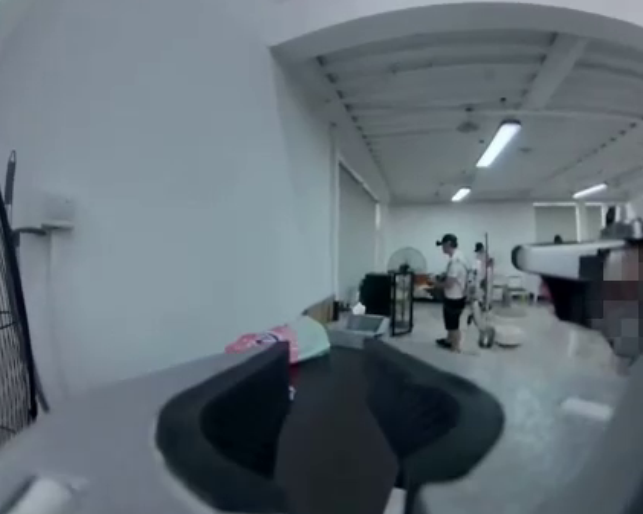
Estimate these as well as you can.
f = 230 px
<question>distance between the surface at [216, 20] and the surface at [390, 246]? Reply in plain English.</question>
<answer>The surface at [216, 20] and the surface at [390, 246] sit about 5.64 m from each other.</answer>
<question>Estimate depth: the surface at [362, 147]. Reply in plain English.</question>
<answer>The surface at [362, 147] sits 3.09 m from the camera.</answer>
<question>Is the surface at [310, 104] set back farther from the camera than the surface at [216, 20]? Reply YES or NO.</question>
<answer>YES</answer>
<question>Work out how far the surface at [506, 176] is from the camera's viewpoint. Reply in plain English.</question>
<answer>Relative to the camera, the surface at [506, 176] sits at a depth of 3.81 m.</answer>
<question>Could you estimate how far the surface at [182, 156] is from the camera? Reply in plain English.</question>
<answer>The scene depth at the surface at [182, 156] is 0.73 m.</answer>
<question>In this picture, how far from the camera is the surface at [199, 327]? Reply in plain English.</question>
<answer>In camera coordinates, the surface at [199, 327] has a depth of 0.86 m.</answer>
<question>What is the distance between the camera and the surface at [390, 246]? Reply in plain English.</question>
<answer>Looking through the camera, the surface at [390, 246] is about 5.78 m away.</answer>
